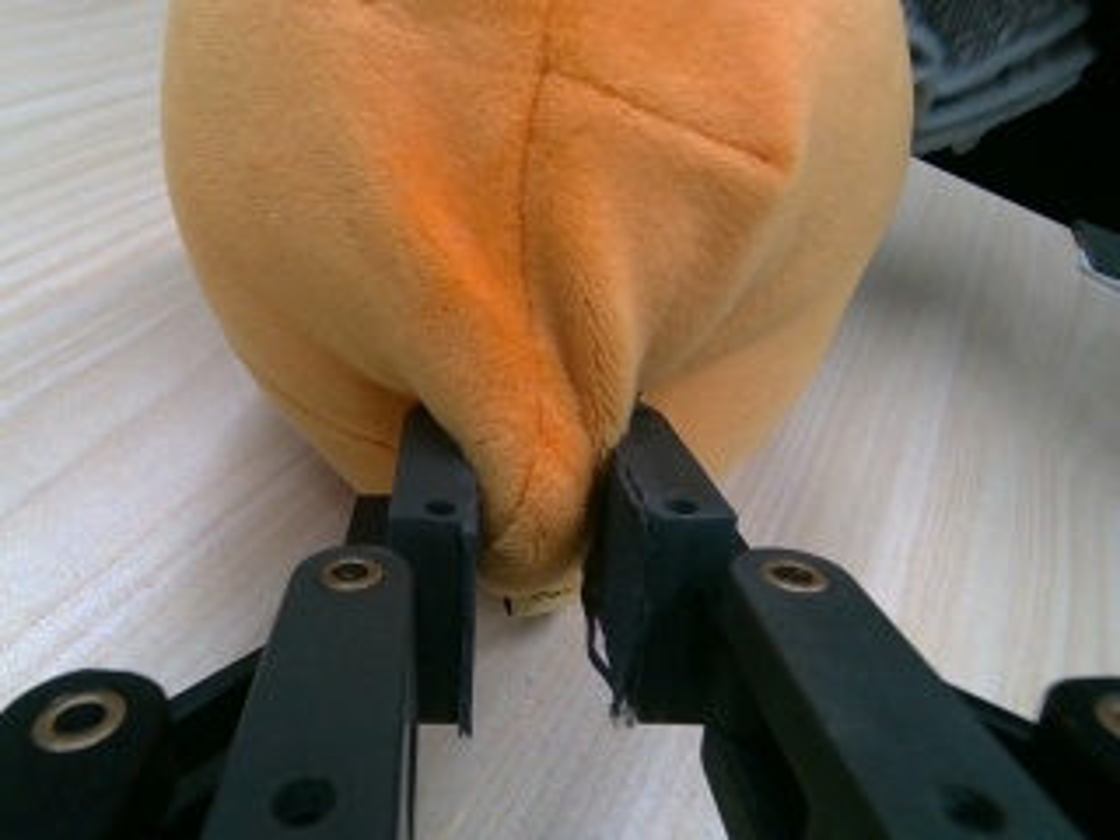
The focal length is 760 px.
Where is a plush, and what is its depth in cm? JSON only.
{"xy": [537, 204], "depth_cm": 7.5}
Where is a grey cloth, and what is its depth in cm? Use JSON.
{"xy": [999, 50], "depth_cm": 19.0}
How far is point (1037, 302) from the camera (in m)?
0.276
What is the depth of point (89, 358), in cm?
15.8
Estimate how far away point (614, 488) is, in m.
0.081
